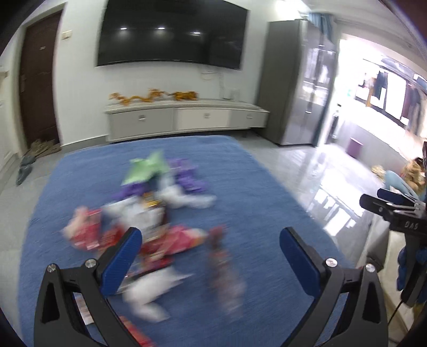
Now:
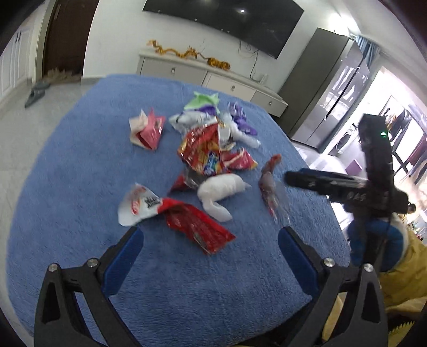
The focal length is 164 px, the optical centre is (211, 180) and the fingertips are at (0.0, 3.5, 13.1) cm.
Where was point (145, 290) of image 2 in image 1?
out of view
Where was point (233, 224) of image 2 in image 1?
[171, 322]
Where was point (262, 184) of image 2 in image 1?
[209, 264]
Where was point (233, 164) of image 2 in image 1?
[168, 251]
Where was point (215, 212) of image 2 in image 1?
[144, 316]
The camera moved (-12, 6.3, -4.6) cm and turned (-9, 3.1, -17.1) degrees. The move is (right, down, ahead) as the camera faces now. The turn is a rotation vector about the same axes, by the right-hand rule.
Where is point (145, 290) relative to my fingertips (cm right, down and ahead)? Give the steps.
Same point in image 1: out of view, so can't triangulate
Depth by eye: about 11.3 cm
Right of the camera: about -5.8 cm
Down from the camera: about 9.8 cm
From the fingertips = (right, down, depth) - fingertips = (-5.8, 9.8, 11.3) - (0.0, 3.5, 13.1) = (-5.8, 6.3, -1.8) cm
Between the fingers? no
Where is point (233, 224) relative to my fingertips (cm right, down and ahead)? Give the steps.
Same point in image 1: (171, 322)
Lens distortion: too large to triangulate
Depth by eye: about 19.6 cm
Right of the camera: about 2.6 cm
Down from the camera: about 5.5 cm
From the fingertips = (right, down, depth) - fingertips = (2.6, 5.5, 19.6) - (0.0, 3.5, 13.1) = (2.6, 2.0, 6.5) cm
Between the fingers? no
